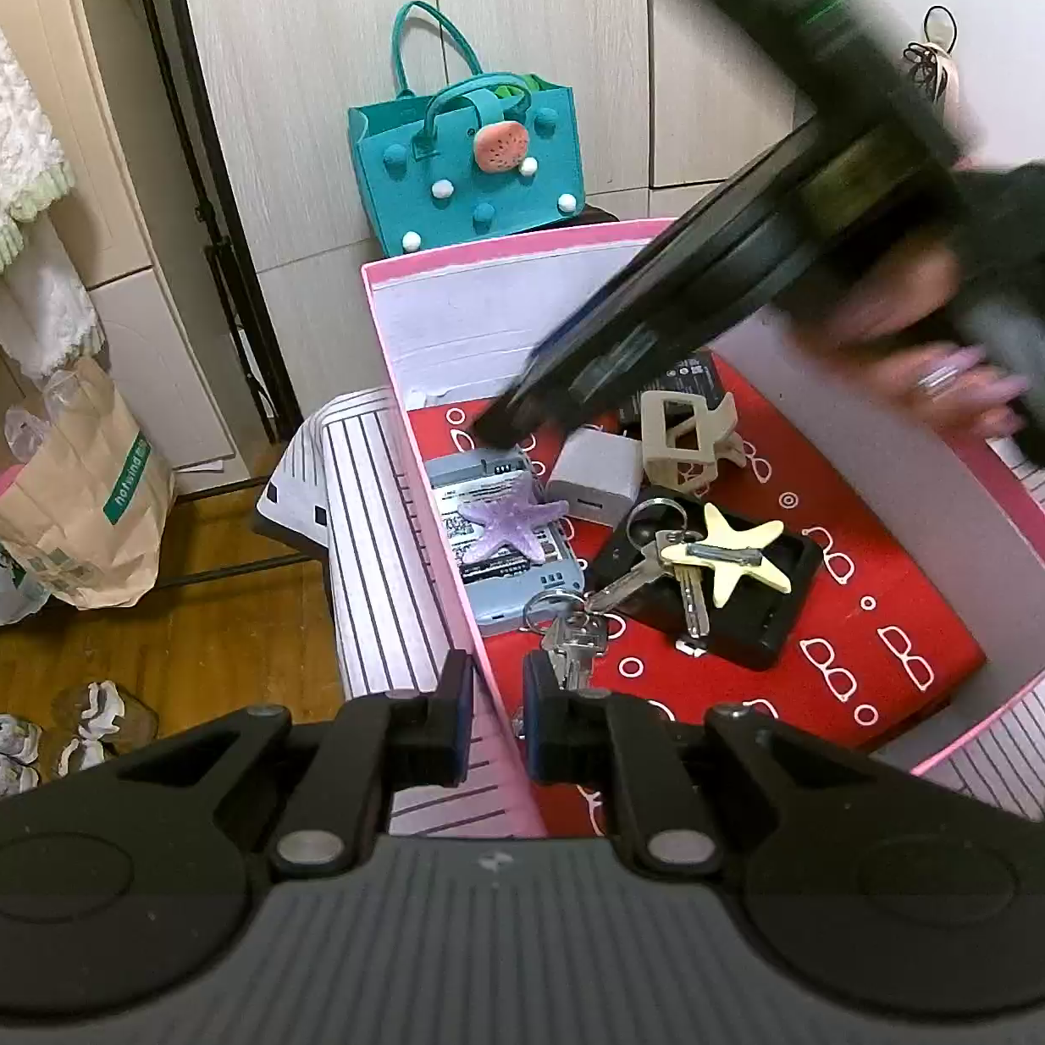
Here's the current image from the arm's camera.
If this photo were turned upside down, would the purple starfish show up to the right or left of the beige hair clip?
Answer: right
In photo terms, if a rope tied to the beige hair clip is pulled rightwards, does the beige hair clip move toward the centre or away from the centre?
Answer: away from the centre
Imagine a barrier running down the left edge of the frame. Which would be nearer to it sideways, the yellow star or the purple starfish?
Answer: the purple starfish
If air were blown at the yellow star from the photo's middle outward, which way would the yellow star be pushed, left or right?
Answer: right
